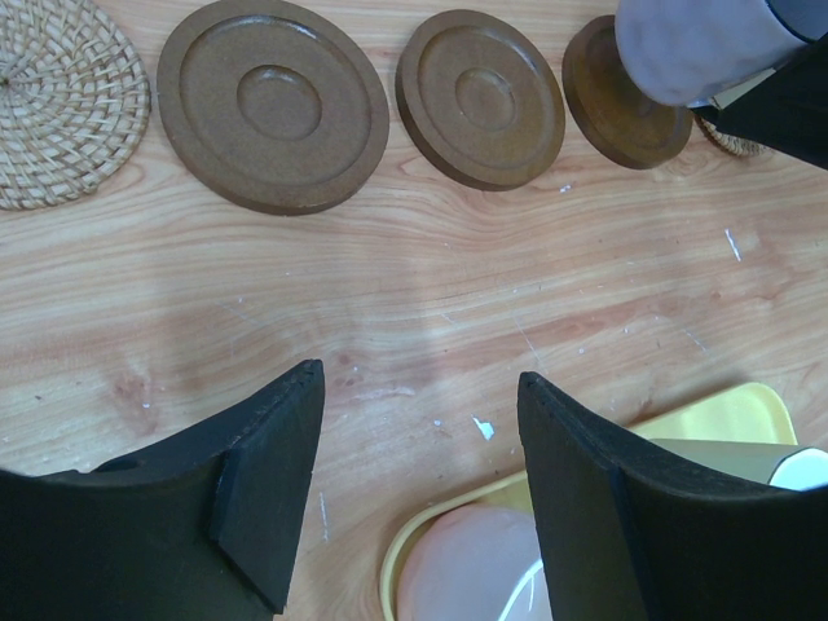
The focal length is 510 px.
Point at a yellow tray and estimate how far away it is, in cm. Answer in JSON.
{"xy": [748, 413], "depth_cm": 34.7}
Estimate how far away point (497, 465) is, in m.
0.27
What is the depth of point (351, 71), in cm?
26.2
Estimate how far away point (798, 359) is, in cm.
38.5
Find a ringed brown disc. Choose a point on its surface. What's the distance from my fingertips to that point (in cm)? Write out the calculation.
Where the fingertips would meet: at (419, 378), depth ≈ 14.9 cm
Ringed brown disc: at (274, 106), depth ≈ 24.5 cm
Forward = object depth - fingertip depth = 24.5 - 14.9 = 9.6 cm
Right of the fingertips ≈ -7.1 cm
Down from the fingertips ≈ -12.0 cm
Total distance = √(forward² + right² + down²) = √(9.6² + (-7.1)² + (-12.0)²) = 16.9 cm
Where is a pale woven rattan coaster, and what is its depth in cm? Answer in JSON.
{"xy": [73, 76], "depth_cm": 21.4}
